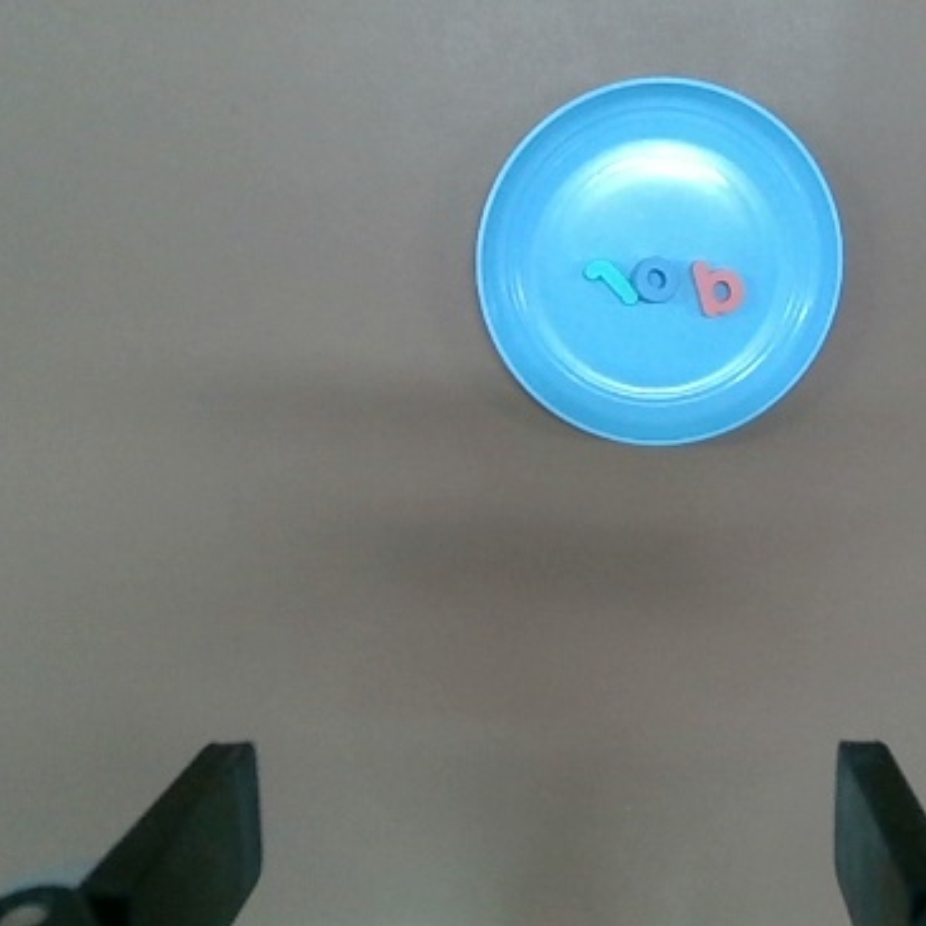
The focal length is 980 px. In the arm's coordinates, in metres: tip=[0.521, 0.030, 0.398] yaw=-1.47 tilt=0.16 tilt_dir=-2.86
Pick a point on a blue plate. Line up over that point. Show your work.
Blue plate: pixel (659, 254)
Where the gripper would land: (573, 332)
Gap right in the picture ≈ 0.050 m
Gap up in the picture ≈ 0.042 m
Picture right, in the arm's axes = (cos(yaw), sin(yaw)) = (cos(-1.47), sin(-1.47)) = (0.101, -0.995)
Picture up, in the arm's axes = (-sin(yaw), cos(yaw)) = (0.995, 0.101)
Move = gap right · picture right + gap up · picture up = 0.050 · (0.101, -0.995) + 0.042 · (0.995, 0.101) = (0.047, -0.046) m
New position = tip + move = (0.521, 0.030) + (0.047, -0.046) = (0.568, -0.016) m
Length of the move = √(0.047² + (-0.046)²) = 0.066 m
Already lined up (within 0.02 m)? 0.066 ≥ 0.02, so no
